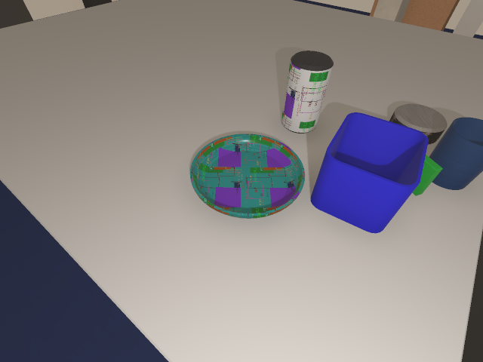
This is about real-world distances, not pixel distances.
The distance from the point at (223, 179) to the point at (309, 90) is 19 centimeters.
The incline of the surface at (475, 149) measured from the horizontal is 89°.
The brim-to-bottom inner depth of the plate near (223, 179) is 2 centimeters.
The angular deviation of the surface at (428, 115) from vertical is 90°.
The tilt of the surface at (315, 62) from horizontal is 0°.
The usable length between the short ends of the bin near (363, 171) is 11 centimeters.
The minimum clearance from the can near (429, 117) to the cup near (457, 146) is 4 centimeters.
